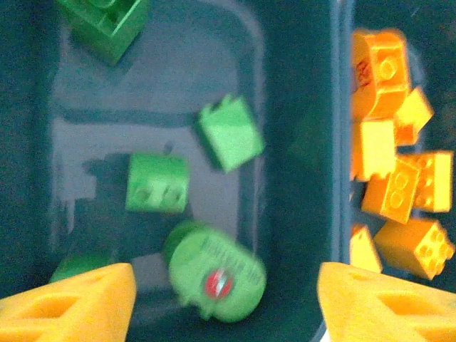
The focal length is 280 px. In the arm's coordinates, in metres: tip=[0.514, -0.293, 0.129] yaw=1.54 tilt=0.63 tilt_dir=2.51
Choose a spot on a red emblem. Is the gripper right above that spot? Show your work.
Red emblem: at (219, 283)
Spot straight below the gripper: (180, 242)
Error right in the picture ~ 0.022 m
Error up in the picture ~ -0.025 m
Picture right, in the arm's axes = (cos(yaw), sin(yaw)) = (cos(1.54), sin(1.54)) = (0.031, 1.000)
Picture up, in the arm's axes = (-sin(yaw), cos(yaw)) = (-1.000, 0.031)
Move = error right * picture right + error up * picture up = 0.022 * (0.031, 1.000) + (-0.025) * (-1.000, 0.031) = (0.026, 0.021) m
Target = tip + move = (0.514, -0.293) + (0.026, 0.021) = (0.540, -0.272) m
Length of the move = sqrt(0.026**2 + 0.021**2) = 0.033 m
Lined up (within 0.02 m)? 0.033 >= 0.02, so no
